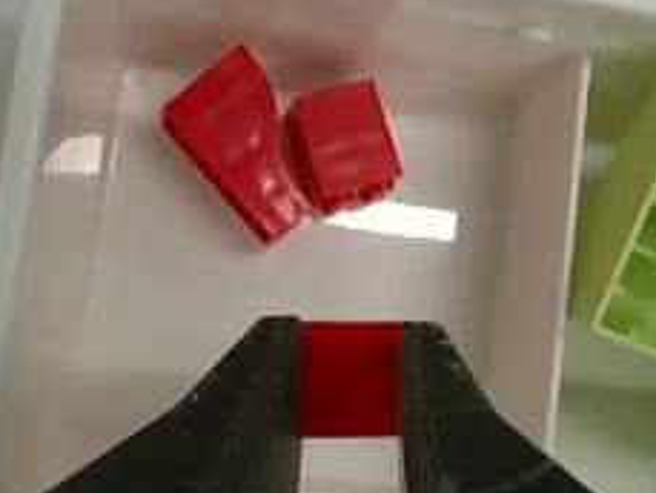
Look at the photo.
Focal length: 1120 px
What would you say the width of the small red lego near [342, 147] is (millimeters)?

18 millimeters

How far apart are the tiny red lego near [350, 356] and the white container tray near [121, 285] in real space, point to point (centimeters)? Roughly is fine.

8 centimeters

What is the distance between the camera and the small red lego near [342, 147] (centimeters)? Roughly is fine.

20 centimeters

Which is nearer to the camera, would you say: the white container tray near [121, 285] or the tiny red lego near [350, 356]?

the tiny red lego

